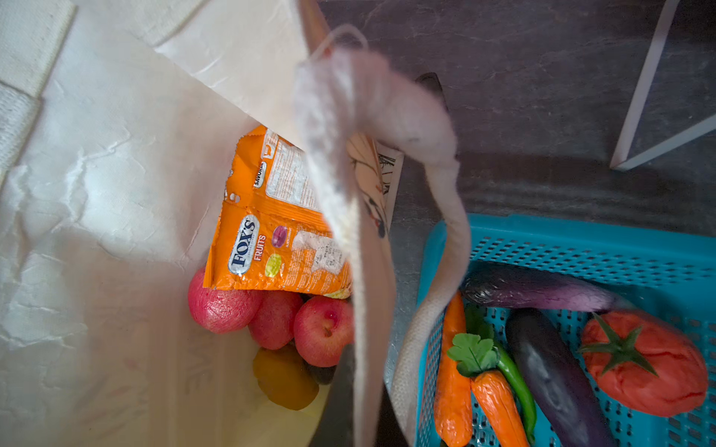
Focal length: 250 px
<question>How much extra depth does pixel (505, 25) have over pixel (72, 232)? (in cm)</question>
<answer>Approximately 18.0 cm.</answer>
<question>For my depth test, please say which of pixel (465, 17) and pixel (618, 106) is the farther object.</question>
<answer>Pixel (465, 17).</answer>
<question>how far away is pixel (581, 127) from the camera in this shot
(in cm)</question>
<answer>Approximately 29.5 cm.</answer>
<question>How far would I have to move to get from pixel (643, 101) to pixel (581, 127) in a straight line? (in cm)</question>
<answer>Approximately 6.5 cm.</answer>
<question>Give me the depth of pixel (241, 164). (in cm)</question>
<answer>Approximately 18.8 cm.</answer>
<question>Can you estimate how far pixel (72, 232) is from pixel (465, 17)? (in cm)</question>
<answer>Approximately 46.9 cm.</answer>
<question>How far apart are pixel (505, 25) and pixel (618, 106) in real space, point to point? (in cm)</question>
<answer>Approximately 16.5 cm.</answer>
